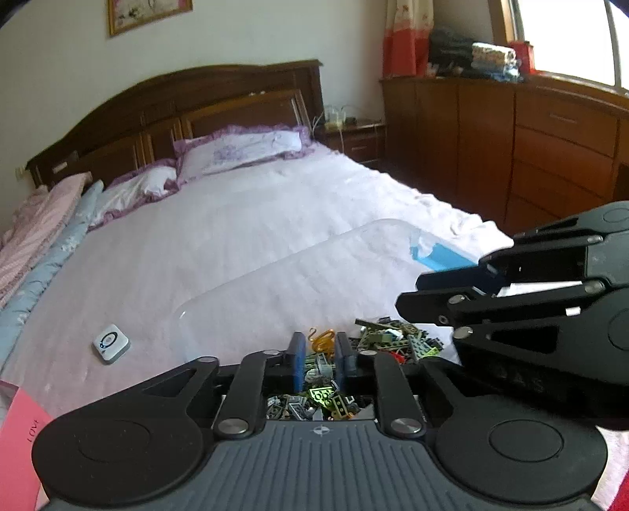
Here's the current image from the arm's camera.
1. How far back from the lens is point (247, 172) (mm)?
1250 mm
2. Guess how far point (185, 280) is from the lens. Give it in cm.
57.5 cm
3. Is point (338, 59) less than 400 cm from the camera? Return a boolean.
true
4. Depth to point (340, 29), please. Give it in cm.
153.3 cm
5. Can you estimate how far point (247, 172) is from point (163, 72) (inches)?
39.9 in
